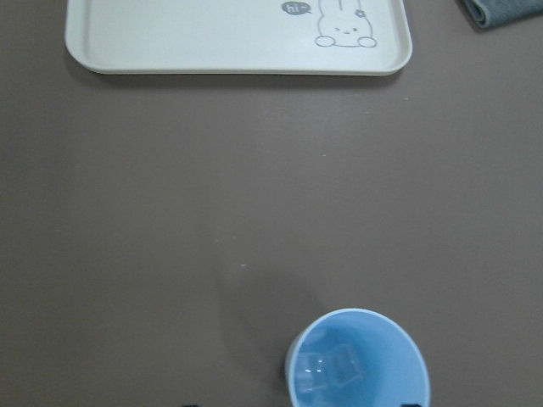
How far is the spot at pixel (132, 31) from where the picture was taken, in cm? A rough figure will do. 35 cm
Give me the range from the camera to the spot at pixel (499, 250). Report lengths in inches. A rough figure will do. 13 in
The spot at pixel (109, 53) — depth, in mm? 339 mm
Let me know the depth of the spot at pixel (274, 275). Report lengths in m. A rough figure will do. 0.30 m
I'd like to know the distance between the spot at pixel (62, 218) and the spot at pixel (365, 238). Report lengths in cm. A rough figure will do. 24 cm
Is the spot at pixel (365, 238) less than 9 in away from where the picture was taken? No
